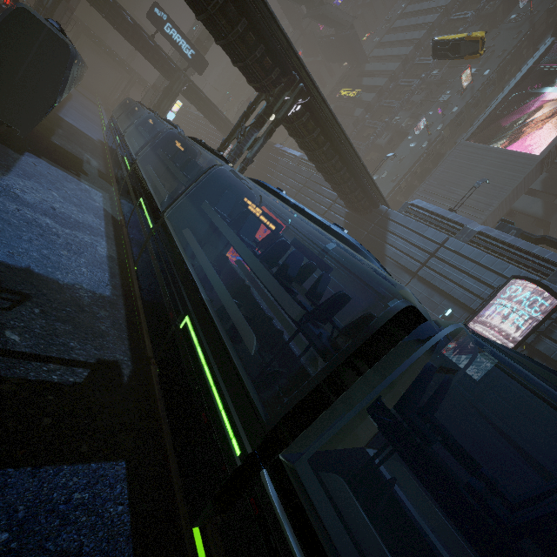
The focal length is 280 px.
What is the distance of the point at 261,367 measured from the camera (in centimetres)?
691

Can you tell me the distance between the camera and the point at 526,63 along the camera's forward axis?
37125 millimetres

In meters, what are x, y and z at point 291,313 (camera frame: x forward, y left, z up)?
(4.79, -0.22, -0.61)

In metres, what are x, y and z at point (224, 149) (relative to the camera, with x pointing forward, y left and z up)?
(19.48, 3.74, 9.04)

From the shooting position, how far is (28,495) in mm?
4242

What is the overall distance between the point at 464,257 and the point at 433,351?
30.0 ft

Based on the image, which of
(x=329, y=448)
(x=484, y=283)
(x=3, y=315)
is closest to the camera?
(x=329, y=448)

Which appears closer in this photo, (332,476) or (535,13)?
(332,476)

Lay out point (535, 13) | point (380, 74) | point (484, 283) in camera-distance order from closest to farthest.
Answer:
point (484, 283) < point (535, 13) < point (380, 74)

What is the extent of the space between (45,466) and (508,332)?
21.1 m

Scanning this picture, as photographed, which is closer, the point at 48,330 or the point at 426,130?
the point at 48,330

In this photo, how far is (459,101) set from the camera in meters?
39.4

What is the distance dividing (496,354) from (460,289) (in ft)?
59.0

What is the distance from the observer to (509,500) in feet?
11.2

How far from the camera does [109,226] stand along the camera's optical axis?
47.1 feet

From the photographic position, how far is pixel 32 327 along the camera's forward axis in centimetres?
662

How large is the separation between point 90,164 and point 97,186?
16.5 ft

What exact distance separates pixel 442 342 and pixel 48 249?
56.7 feet

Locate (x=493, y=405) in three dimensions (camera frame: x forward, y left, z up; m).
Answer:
(15.60, -12.07, -7.09)

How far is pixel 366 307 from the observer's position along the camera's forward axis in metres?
22.5

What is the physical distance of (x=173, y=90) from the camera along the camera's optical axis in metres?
40.5

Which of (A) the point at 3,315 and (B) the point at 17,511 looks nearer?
(B) the point at 17,511

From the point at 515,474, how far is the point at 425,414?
15918mm
